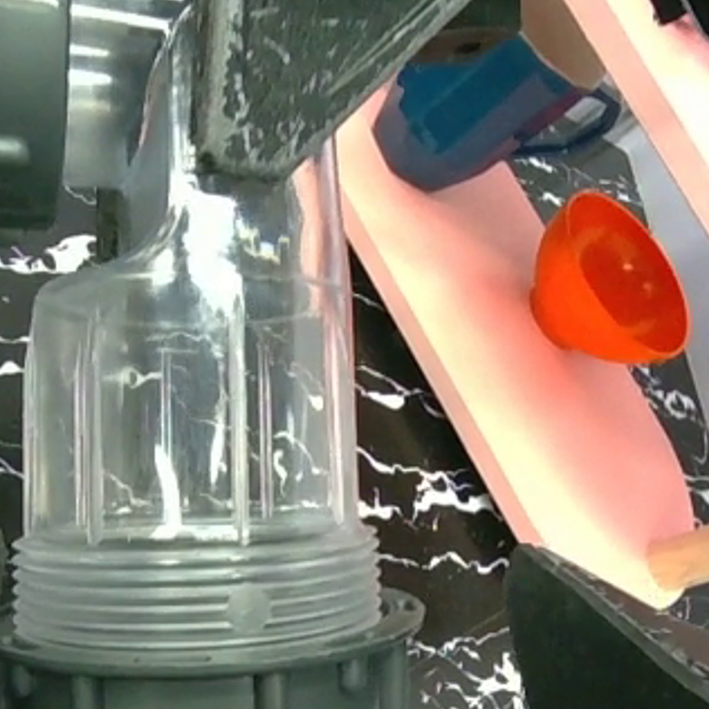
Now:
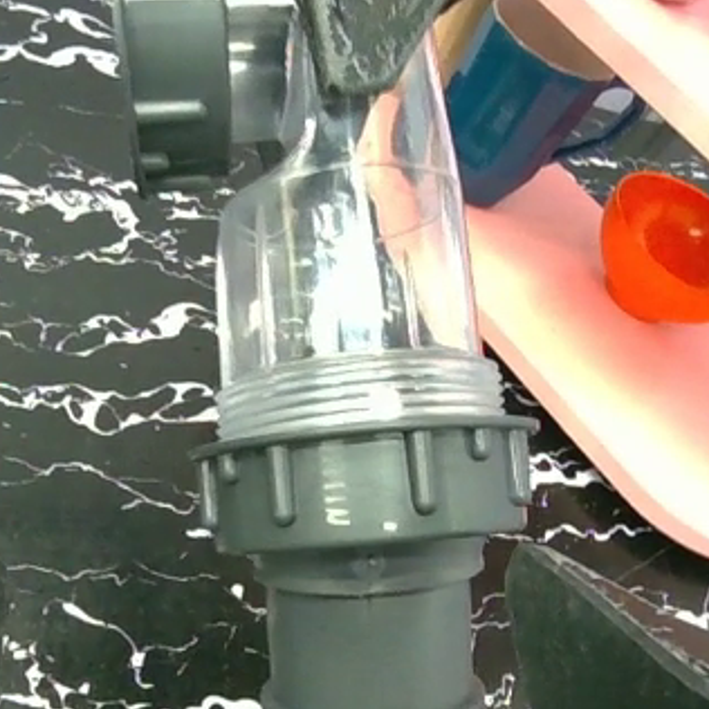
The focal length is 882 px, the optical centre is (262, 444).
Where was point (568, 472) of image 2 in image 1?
[462, 495]
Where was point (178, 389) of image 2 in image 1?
hidden
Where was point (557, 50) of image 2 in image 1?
[553, 45]
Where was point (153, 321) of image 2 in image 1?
[48, 251]
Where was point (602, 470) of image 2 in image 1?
[494, 496]
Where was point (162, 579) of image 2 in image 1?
hidden
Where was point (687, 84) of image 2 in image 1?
[691, 123]
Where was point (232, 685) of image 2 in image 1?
hidden
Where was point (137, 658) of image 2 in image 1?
out of view
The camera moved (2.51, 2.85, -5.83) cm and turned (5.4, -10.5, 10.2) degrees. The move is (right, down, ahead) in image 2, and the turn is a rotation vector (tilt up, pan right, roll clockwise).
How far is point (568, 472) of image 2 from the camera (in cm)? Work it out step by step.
Same point in image 1: (462, 495)
Lens distortion: small
With the camera's turn undone = (462, 495) rotated by (-5.4, 10.5, -10.2) degrees = (657, 531)
Disparity in x = 657 - 568 = 89 px
Pixels from centre = 657 - 262 = 395 px
Depth = (focal length · move right - pixels from centre · move ahead) / disparity = (882 · 2.51 - 395 · (-5.83)) / 89 = (2213.82 - (-2302.85)) / 89 = 4516.67 / 89 = 50.7 cm
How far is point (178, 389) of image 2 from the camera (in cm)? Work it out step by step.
Same point in image 1: hidden, so can't triangulate
Depth ≈ 45.5 cm
